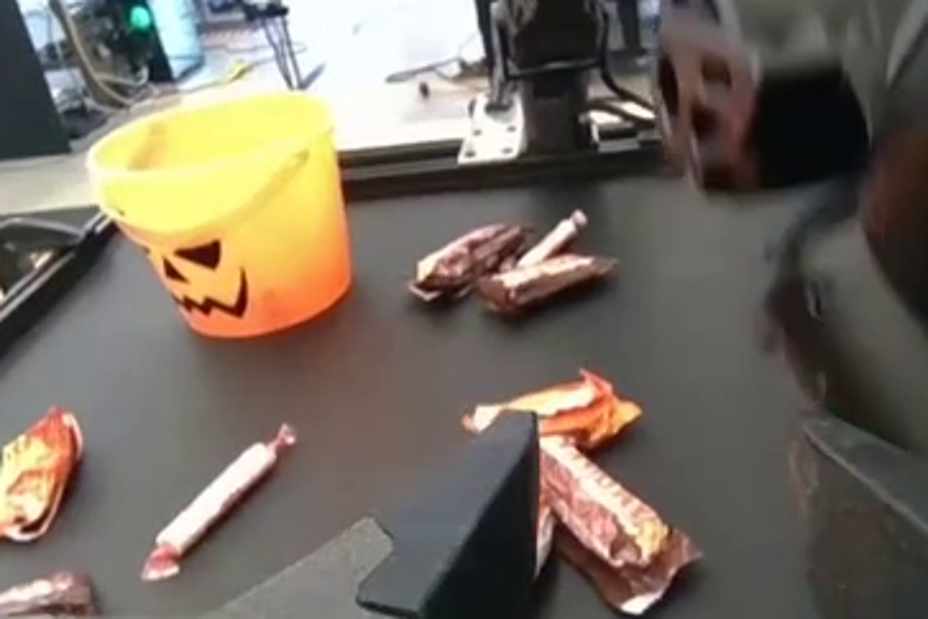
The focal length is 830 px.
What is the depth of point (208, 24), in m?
5.066
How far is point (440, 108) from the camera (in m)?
3.517
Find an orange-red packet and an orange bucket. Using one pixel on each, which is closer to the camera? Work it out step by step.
Orange-red packet: pixel (26, 474), depth ≈ 38.9 cm
Orange bucket: pixel (213, 172), depth ≈ 44.8 cm
Depths: 38.9 < 44.8
Answer: orange-red packet
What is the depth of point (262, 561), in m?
0.353
